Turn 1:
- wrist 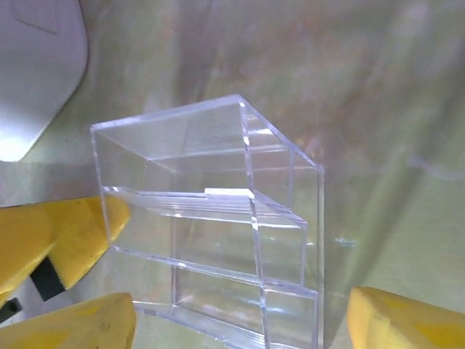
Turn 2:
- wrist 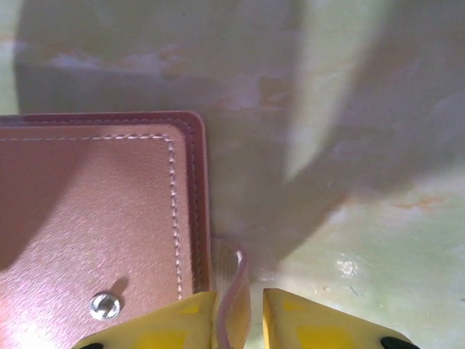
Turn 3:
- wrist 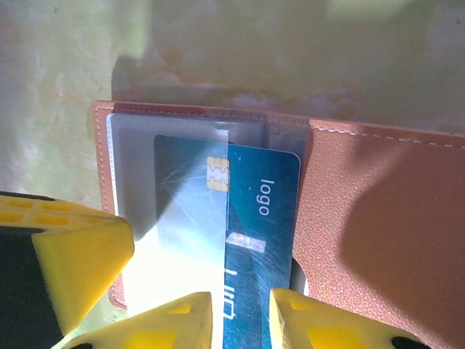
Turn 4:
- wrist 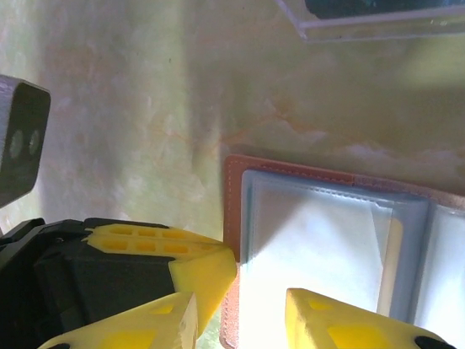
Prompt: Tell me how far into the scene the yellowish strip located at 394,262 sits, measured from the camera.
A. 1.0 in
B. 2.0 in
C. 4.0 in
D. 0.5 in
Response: C.

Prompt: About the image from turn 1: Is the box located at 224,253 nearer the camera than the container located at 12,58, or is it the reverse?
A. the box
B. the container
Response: A.

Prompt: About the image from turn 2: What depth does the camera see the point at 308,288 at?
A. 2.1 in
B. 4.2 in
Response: B.

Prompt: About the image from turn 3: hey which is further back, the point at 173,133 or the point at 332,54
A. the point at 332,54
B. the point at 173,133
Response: B.

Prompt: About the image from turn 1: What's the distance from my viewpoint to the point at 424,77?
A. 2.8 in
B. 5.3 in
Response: B.

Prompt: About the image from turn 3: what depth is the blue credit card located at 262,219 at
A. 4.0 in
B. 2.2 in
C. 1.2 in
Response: A.

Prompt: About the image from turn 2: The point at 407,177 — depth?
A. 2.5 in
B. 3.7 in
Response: B.

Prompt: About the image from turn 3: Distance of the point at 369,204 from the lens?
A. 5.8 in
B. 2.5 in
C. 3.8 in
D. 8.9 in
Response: C.

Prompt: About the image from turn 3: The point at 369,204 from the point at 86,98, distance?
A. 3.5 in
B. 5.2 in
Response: B.

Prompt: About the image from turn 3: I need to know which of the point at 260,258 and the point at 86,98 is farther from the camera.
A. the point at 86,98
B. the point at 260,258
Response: A.

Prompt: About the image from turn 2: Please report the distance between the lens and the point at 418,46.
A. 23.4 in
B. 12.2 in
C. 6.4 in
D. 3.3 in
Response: D.

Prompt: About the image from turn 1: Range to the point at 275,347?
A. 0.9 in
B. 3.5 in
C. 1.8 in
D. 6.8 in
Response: D.

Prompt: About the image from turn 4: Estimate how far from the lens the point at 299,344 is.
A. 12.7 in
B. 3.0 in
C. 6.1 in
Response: B.

